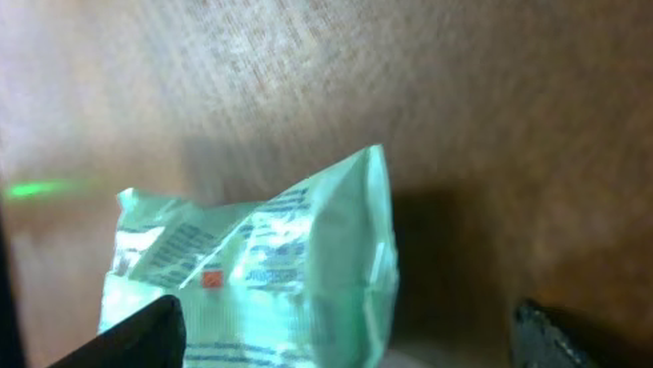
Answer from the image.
Nearer to camera: the surface at (201,83), or the surface at (345,74)? Tell me briefly.
Answer:
The surface at (345,74).
In this photo, does the surface at (465,30) lie less than 8 inches from the point the shot was taken from?
Answer:
yes
Does the surface at (417,88) appear deeper in the image than the surface at (100,218)?
Answer:
no
